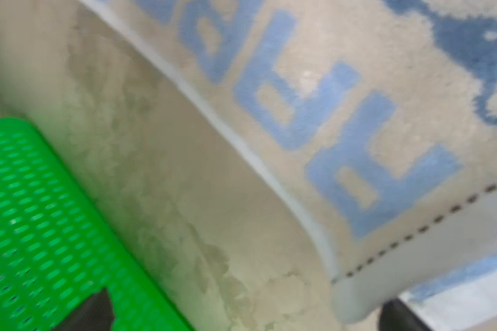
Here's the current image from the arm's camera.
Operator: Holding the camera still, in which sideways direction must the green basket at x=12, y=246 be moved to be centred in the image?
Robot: right
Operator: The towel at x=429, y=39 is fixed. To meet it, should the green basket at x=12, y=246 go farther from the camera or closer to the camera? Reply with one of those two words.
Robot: closer
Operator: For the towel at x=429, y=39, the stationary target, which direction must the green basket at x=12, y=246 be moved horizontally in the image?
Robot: right
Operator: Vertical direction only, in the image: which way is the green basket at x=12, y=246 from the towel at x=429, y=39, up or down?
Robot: down
